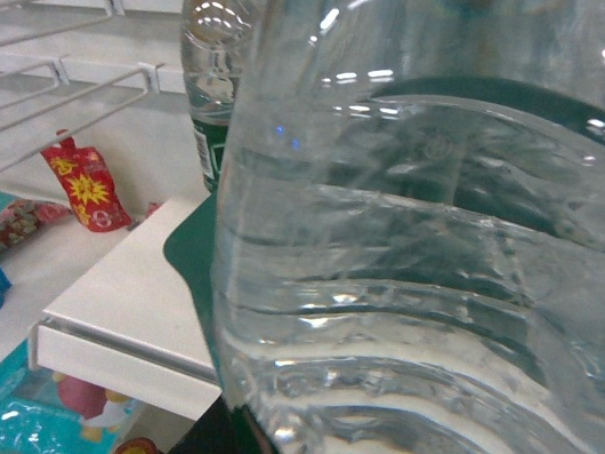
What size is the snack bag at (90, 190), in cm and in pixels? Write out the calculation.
Actual size ≈ 16.1 cm
Edge pixels: (63, 139), (112, 229)
Size in pixels = sqrt((112 - 63)^2 + (229 - 139)^2) = 102 px
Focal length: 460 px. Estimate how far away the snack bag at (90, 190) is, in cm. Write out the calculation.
Depth = focal length * actual size / size in pixels = 460 * 16.1 / 102 = 72.6 cm
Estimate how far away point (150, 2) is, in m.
0.51
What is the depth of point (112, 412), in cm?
45.8
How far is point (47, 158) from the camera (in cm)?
67.3
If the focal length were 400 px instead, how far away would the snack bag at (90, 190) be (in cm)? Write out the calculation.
Depth = focal length * actual size / size in pixels = 400 * 16.1 / 102 = 63.1 cm
